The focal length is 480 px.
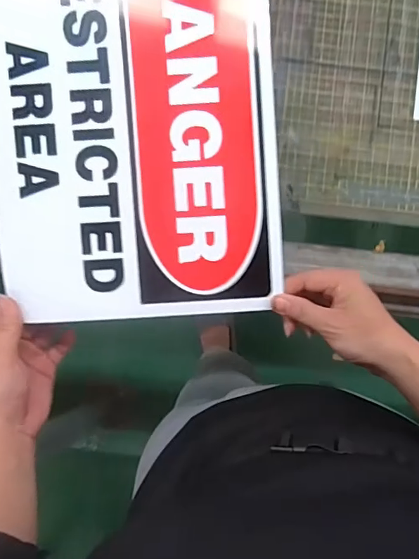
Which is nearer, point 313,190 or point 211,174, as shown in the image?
point 211,174

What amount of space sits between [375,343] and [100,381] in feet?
3.548

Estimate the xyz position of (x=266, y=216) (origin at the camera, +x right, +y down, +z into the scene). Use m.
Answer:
(0.053, -0.054, 0.426)

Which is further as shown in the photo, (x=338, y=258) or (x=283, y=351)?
(x=283, y=351)

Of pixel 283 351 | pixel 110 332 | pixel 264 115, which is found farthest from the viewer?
pixel 110 332

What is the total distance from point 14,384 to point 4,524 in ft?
0.375

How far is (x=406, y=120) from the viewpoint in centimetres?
61.1

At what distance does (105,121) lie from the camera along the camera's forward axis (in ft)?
1.459

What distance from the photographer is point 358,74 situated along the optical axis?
0.622 meters

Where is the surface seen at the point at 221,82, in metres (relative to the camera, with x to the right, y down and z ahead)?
(0.013, -0.169, 0.432)

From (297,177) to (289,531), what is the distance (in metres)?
0.451

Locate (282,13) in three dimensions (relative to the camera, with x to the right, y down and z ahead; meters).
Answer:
(0.098, -0.341, 0.638)

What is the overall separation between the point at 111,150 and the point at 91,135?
0.072 ft

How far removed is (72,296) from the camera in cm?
44.3

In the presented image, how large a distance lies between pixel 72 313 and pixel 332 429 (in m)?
0.251

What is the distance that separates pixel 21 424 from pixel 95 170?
234mm

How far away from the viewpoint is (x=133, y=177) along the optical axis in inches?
17.35

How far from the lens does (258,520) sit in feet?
0.909

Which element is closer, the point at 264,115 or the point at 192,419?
the point at 264,115

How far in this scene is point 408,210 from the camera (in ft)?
1.977

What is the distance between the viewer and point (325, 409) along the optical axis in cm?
43.9

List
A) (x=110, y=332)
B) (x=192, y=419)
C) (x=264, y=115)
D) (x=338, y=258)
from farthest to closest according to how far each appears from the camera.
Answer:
(x=110, y=332) → (x=338, y=258) → (x=192, y=419) → (x=264, y=115)

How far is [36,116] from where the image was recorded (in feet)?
1.484
